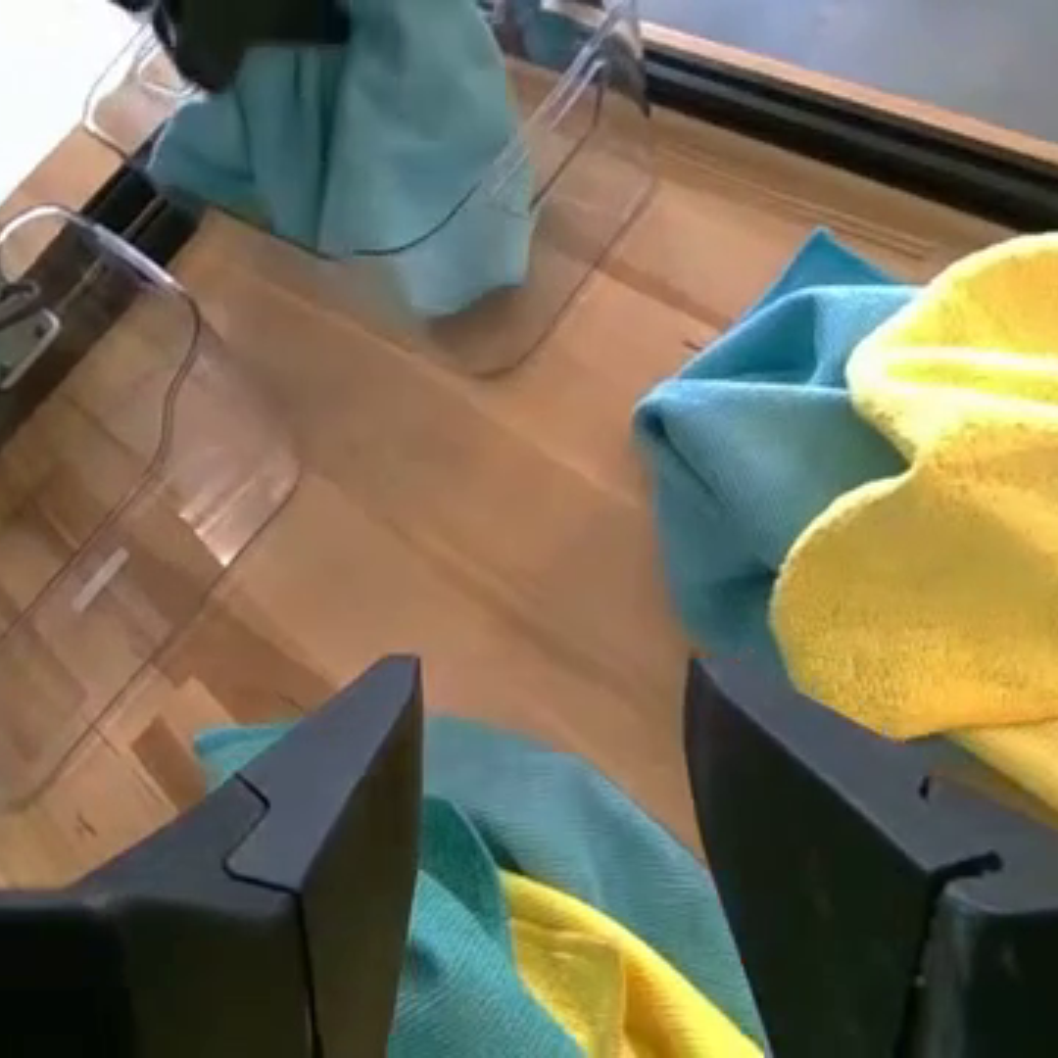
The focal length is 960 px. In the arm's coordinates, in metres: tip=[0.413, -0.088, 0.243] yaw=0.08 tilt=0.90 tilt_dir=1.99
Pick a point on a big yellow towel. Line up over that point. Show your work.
Big yellow towel: at (1056, 598)
Spot straight below the gripper: (799, 905)
Offset right in the picture: about 0.088 m
Offset up in the picture: about 0.076 m
Picture right, in the arm's axes = (cos(yaw), sin(yaw)) = (cos(0.08), sin(0.08)) = (0.997, 0.080)
Picture up, in the arm's axes = (-sin(yaw), cos(yaw)) = (-0.080, 0.997)
Move = offset right * picture right + offset up * picture up = 0.088 * (0.997, 0.080) + 0.076 * (-0.080, 0.997) = (0.082, 0.083) m
Target = tip + move = (0.413, -0.088) + (0.082, 0.083) = (0.495, -0.005) m
Distance to move = sqrt(0.082^2 + 0.083^2) = 0.117 m
Lined up to begin with (within 0.02 m)? 0.117 >= 0.02, so no
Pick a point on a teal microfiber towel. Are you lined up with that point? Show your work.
Teal microfiber towel: at (756, 439)
Spot straight below the gripper: (799, 905)
Offset right in the picture: about 0.013 m (measured parallel to the ground, though from here the point appears left of the landing spot)
Offset up in the picture: about 0.143 m
Picture right, in the arm's axes = (cos(yaw), sin(yaw)) = (cos(0.08), sin(0.08)) = (0.997, 0.080)
Picture up, in the arm's axes = (-sin(yaw), cos(yaw)) = (-0.080, 0.997)
Move = offset right * picture right + offset up * picture up = 0.013 * (0.997, 0.080) + 0.143 * (-0.080, 0.997) = (0.002, 0.144) m
Target = tip + move = (0.413, -0.088) + (0.002, 0.144) = (0.415, 0.056) m
Distance to move = sqrt(0.002^2 + 0.144^2) = 0.144 m
Lined up (within 0.02 m)? 0.144 >= 0.02, so no
